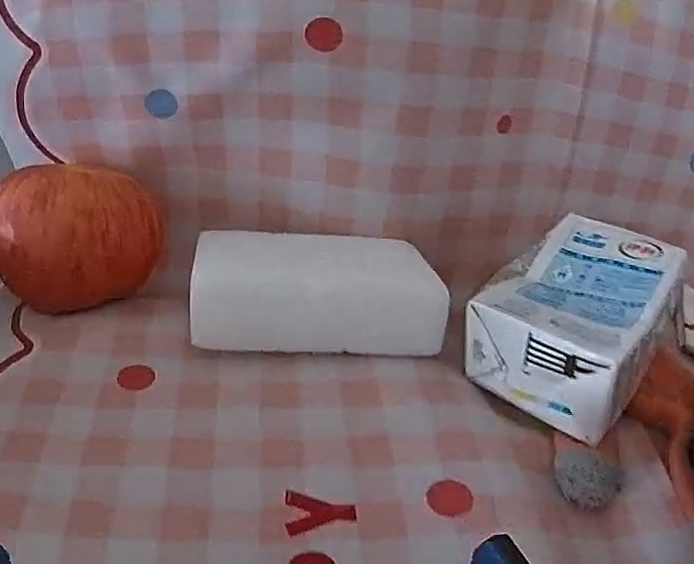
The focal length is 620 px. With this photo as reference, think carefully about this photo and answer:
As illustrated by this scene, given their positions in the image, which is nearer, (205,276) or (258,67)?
(205,276)

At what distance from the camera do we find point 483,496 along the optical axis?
194mm

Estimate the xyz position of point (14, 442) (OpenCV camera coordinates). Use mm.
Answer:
(-116, 55, 191)

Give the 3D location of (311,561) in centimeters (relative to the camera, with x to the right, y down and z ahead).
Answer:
(-0.9, 8.1, 16.9)

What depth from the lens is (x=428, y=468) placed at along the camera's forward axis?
20.2 cm

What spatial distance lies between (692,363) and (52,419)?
0.314 meters

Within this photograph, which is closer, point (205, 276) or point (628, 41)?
point (205, 276)

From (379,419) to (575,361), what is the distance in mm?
74

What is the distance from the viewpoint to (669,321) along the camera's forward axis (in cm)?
32.8

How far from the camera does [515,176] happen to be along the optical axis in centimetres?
30.4

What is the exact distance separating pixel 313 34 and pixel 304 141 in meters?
0.050

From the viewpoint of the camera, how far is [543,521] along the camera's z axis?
189mm

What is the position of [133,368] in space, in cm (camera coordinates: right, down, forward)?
(-8.3, 3.3, 23.2)

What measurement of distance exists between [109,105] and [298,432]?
6.58 inches

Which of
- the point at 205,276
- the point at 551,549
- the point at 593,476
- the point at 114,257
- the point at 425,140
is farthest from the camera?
the point at 425,140

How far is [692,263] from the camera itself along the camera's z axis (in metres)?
0.350

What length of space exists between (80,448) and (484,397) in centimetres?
15.5

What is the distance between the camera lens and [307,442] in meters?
0.209

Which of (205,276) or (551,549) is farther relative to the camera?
(205,276)

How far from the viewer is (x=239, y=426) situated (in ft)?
0.696

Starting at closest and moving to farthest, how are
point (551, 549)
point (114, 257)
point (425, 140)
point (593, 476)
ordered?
point (551, 549) → point (593, 476) → point (114, 257) → point (425, 140)

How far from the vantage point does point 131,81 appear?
0.253 meters

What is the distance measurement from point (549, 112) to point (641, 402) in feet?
0.465
